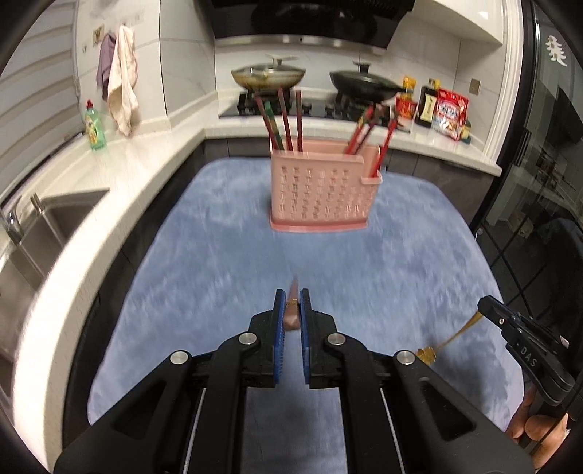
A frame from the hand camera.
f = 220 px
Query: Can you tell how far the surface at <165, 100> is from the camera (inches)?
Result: Maybe 23.0 inches.
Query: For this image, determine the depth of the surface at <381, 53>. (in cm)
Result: It's about 82.0 centimeters away.
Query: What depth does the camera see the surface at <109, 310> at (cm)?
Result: 27.5 centimeters or so.
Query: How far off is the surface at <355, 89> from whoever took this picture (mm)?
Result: The depth is 739 millimeters.
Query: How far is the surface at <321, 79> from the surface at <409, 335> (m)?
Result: Roughly 1.250 meters in a straight line.
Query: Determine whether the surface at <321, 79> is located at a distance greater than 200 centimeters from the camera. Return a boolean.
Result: false
